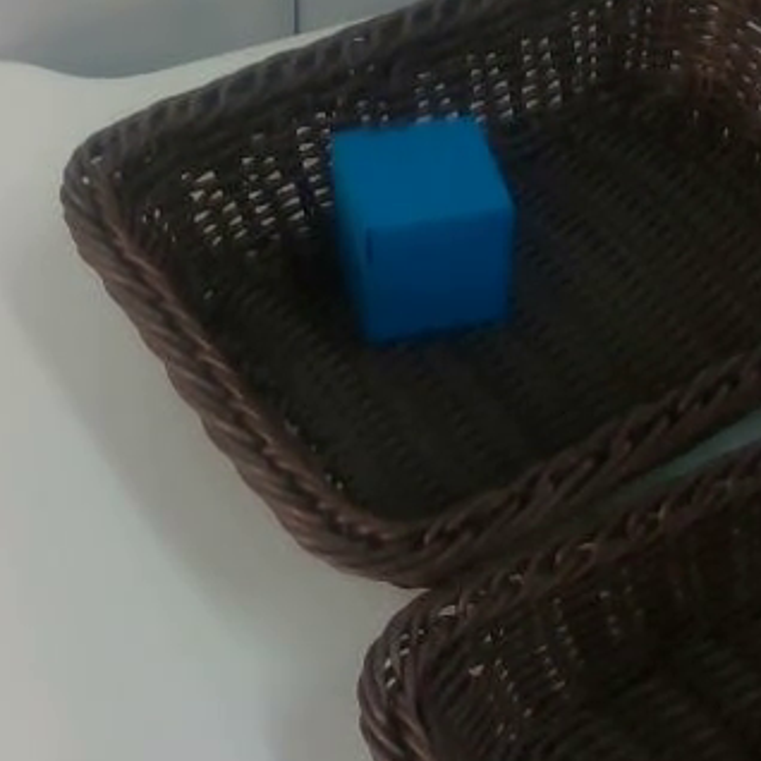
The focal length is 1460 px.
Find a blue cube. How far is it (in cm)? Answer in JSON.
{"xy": [422, 197], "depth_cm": 46.8}
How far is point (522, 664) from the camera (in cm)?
42.5
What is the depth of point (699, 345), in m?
0.516
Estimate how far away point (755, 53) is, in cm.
56.0
